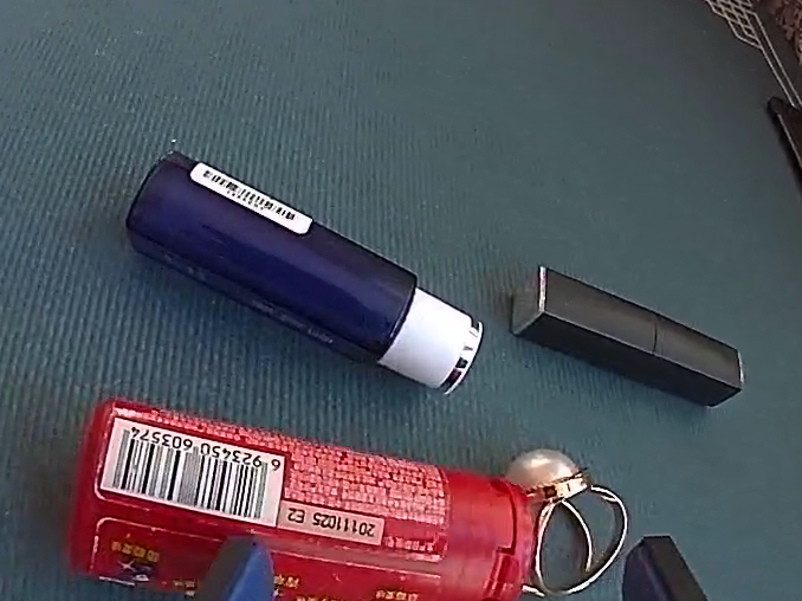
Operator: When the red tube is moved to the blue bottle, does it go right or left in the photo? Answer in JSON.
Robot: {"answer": "left"}
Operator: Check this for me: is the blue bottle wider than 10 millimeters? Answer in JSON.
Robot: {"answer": true}
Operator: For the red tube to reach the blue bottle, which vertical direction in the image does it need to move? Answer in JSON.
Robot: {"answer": "up"}
